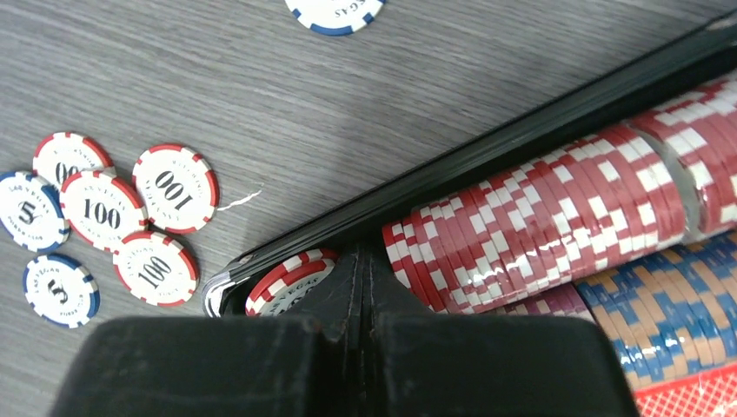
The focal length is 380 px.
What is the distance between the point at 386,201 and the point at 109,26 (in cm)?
13.5

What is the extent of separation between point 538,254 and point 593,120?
0.042 meters

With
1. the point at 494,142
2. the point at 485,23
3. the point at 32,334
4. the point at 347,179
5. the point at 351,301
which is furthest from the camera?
the point at 32,334

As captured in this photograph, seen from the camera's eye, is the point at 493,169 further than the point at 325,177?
No

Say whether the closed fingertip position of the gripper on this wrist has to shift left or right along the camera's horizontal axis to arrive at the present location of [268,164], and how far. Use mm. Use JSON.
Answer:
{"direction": "left", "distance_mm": 39}

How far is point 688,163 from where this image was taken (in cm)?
9.3

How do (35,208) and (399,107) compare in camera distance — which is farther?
(35,208)

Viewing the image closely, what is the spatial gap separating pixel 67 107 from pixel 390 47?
0.469 ft

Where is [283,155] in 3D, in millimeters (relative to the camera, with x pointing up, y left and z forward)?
(22, 36, 156)

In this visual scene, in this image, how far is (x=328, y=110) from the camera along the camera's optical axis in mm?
148

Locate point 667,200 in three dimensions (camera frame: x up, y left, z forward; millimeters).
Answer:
(2, -76, 96)

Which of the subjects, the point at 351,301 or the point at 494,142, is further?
the point at 494,142

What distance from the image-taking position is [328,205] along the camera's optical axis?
0.159 m

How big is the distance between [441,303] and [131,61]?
15.5 cm

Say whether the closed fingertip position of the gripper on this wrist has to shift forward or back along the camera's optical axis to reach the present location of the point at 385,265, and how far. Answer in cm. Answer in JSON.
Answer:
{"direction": "back", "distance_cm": 3.3}

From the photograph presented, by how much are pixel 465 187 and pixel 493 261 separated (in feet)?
0.084

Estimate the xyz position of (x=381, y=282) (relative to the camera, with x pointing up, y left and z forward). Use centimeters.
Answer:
(-2.0, -0.3, 10.0)

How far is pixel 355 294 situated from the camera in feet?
0.304

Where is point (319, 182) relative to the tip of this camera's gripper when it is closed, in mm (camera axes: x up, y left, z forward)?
(28, 18, 7)

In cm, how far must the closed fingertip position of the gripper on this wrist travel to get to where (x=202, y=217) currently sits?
7.4

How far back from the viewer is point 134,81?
0.510 feet

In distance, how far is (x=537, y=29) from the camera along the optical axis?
13.1cm

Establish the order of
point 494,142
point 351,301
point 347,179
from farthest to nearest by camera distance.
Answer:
point 347,179, point 494,142, point 351,301

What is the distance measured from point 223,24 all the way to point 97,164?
0.085 meters

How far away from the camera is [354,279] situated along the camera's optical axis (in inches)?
4.05

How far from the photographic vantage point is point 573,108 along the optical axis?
104 mm

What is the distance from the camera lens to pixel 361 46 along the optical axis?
140 mm
